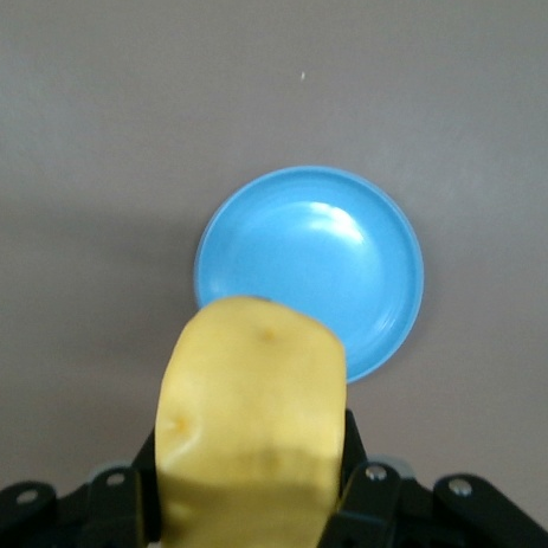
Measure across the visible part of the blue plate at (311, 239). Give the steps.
True span ≈ 19.4 cm
Edges: (218, 209), (418, 312)
Span in the image = √((418 − 218)² + (312 − 209)²) = 225 px
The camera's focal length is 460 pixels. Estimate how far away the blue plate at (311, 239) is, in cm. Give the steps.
Distance from the camera = focal length × true span / span in the image = 460 × 19.4 / 225 = 39.7 cm
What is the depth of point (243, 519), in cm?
11.8
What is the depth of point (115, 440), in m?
0.45
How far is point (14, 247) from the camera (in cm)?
43.6
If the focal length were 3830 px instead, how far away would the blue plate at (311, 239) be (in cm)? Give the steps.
Distance from the camera = focal length × true span / span in the image = 3830 × 19.4 / 225 = 330.2 cm
